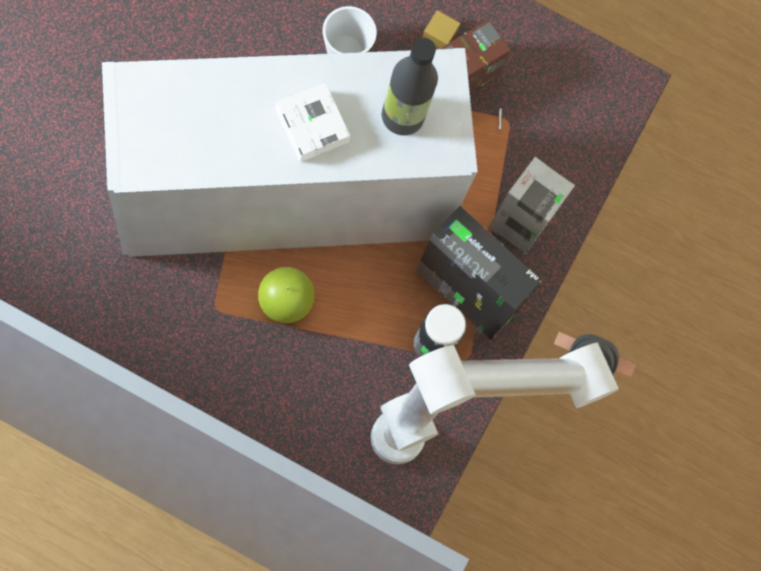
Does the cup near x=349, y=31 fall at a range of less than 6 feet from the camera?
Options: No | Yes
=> No
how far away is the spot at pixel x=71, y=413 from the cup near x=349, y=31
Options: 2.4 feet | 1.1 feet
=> 2.4 feet
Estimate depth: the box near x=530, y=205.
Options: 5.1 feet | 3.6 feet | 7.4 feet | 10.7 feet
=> 7.4 feet
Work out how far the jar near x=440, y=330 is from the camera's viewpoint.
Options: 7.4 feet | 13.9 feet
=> 7.4 feet
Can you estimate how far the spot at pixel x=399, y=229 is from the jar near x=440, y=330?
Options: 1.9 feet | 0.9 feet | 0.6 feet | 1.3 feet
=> 0.6 feet
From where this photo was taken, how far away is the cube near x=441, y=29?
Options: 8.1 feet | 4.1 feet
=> 8.1 feet
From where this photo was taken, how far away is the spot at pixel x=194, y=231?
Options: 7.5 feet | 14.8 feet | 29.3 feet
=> 7.5 feet
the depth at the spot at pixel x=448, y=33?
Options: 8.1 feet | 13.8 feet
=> 8.1 feet
